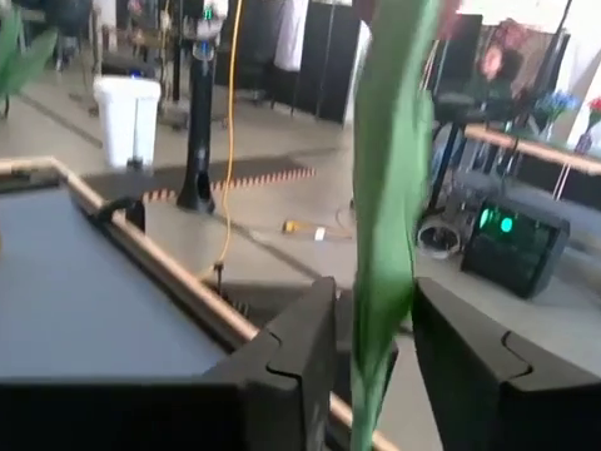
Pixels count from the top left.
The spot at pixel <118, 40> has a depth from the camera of 16.5 ft.
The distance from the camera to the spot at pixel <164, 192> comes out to 10.1 ft.
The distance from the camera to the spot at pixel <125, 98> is 10.4 ft.
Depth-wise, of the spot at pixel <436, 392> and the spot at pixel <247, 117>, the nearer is the spot at pixel <436, 392>.
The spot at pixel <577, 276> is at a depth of 9.2 ft.
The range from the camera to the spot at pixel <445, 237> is 9.7 ft.
